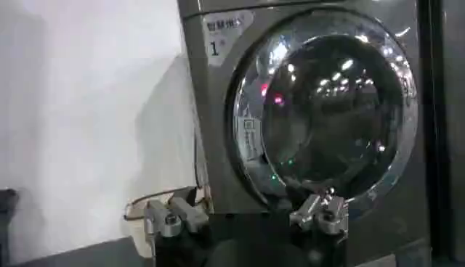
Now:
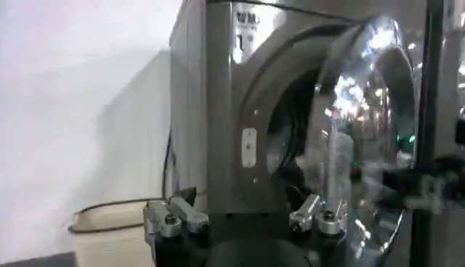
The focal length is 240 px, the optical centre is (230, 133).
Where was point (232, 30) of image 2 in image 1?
[205, 40]
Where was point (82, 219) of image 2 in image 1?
[134, 209]
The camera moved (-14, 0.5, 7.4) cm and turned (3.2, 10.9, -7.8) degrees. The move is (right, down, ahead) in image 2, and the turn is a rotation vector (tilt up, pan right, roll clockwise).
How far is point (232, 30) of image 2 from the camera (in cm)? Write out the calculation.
Match in image 1: (205, 40)
Lens distortion: small
With the camera's turn undone = (205, 40) rotated by (-3.2, -10.9, 7.8) degrees = (171, 47)
Parallax in x = 171 - 232 = -61 px
Pixels from centre = 171 - 230 = -59 px
Depth = (focal length * move right - pixels from centre * move ahead) / parallax = (240 * (-14) - (-59) * 7.4) / (-61) = (-3360 - (-436.6)) / (-61) = -2923.4 / (-61) = 47.9 cm
